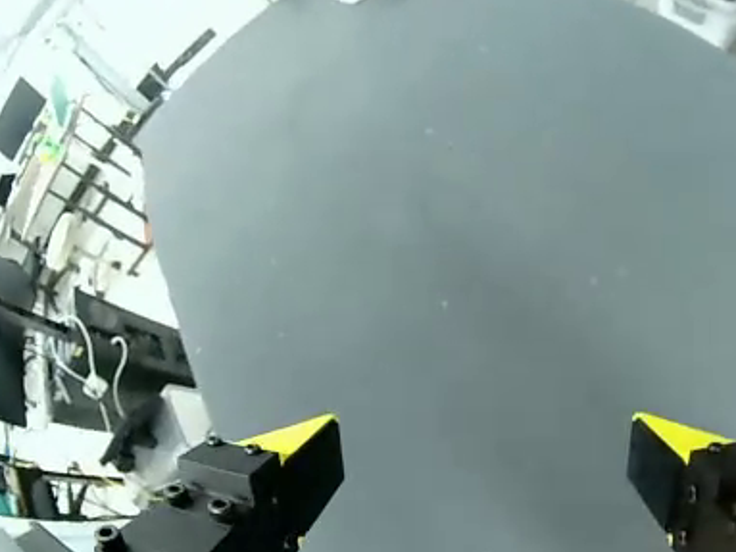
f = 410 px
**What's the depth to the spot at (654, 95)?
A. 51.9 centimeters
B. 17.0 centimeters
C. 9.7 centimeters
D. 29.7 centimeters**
D

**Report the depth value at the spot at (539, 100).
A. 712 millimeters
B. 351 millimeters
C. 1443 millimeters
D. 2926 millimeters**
B

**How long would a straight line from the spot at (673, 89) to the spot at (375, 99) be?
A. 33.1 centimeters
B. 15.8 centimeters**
A

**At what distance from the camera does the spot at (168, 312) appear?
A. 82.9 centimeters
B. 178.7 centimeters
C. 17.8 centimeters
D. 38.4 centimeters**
B

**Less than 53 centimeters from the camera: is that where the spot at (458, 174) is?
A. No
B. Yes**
B

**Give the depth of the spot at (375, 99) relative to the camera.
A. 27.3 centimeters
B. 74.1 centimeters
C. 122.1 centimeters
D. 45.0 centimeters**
D

